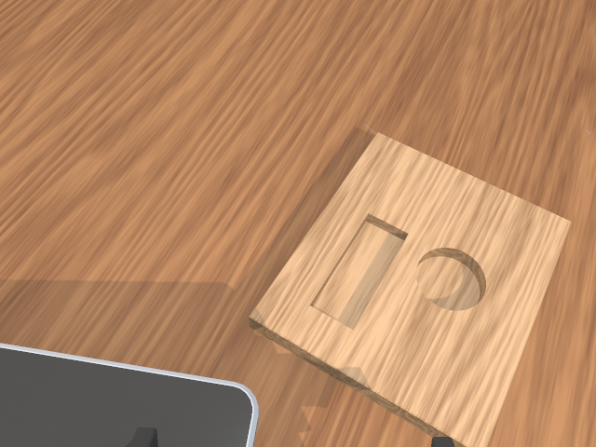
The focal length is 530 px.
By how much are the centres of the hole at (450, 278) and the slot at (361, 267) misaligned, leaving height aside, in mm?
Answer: 34 mm.
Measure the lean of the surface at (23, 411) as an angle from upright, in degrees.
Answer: 90°.
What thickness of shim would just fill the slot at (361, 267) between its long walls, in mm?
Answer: 18 mm.
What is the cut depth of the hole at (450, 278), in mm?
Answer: 7 mm.
